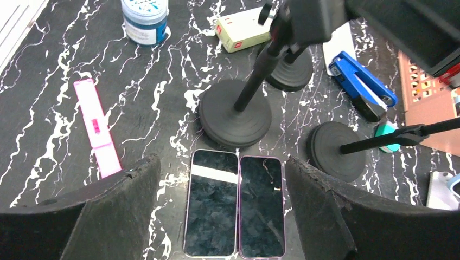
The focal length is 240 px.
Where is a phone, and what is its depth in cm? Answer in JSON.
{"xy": [210, 234], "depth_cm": 32.0}
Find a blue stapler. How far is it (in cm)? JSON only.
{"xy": [372, 97], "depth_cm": 45.1}
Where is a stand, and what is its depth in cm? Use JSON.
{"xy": [336, 149], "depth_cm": 40.2}
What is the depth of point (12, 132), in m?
0.300
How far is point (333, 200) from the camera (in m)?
0.083
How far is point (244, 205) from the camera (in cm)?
34.3
